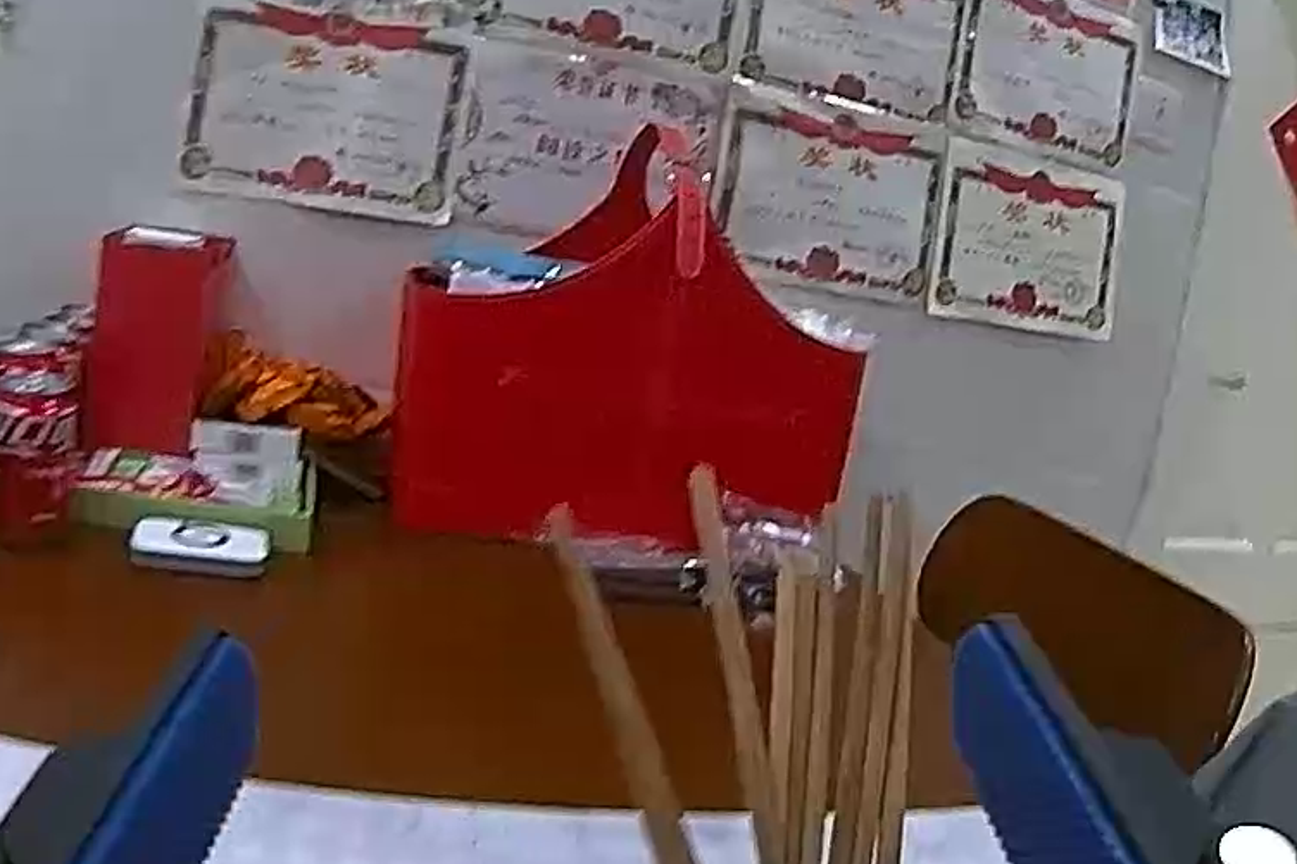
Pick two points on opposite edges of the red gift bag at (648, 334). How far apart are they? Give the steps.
True size ≈ 37.5 cm
Edge pixels: (401, 324), (829, 342)
Size in pixels = √((829 - 401)² + (342 - 324)²) = 428 px
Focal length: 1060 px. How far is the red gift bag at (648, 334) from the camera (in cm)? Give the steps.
Distance from the camera = focal length × true size / size in pixels = 1060 × 37.5 / 428 = 92.9 cm
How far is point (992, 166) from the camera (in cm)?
118.1
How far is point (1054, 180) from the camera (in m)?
1.205
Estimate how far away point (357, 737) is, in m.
0.536
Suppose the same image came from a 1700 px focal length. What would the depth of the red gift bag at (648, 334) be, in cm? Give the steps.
Distance from the camera = focal length × true size / size in pixels = 1700 × 37.5 / 428 = 148.9 cm
